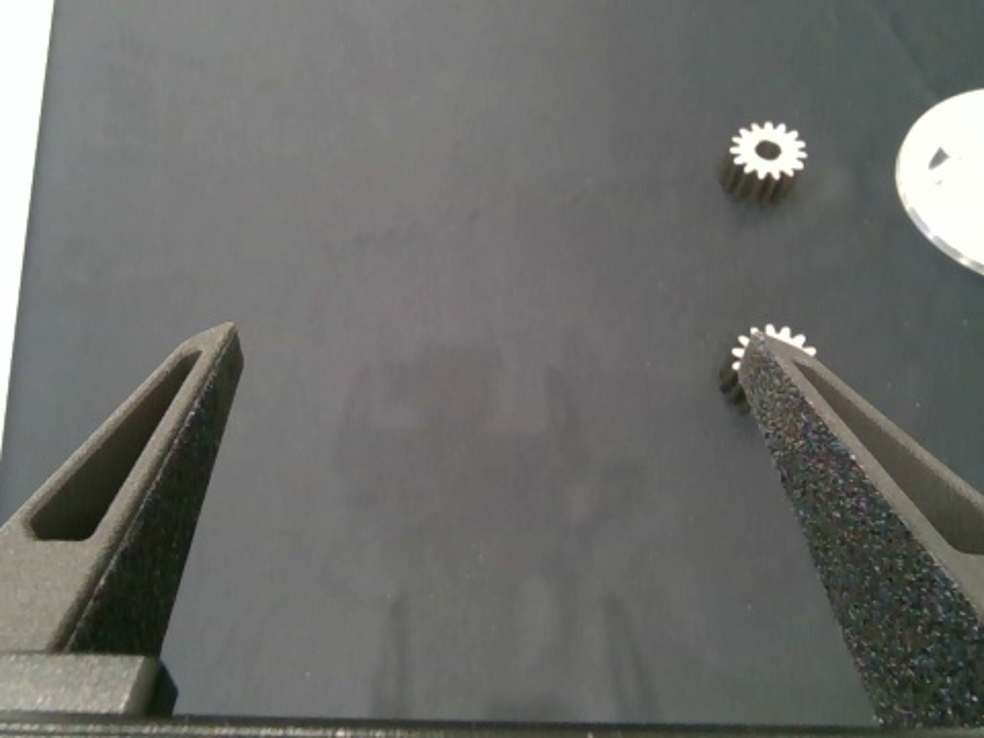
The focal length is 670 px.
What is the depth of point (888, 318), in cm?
36.1
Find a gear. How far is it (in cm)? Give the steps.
Location: (767, 154)
Endpoints: (750, 197), (780, 123)
Size in pixels = √((780 - 750)² + (197 - 123)²) = 80 px
Physical size ≈ 4.6 cm
Distance = focal length · physical size / size in pixels = 670 · 4.6 / 80 = 38.5 cm
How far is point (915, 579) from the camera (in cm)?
7.9
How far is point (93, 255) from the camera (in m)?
0.43
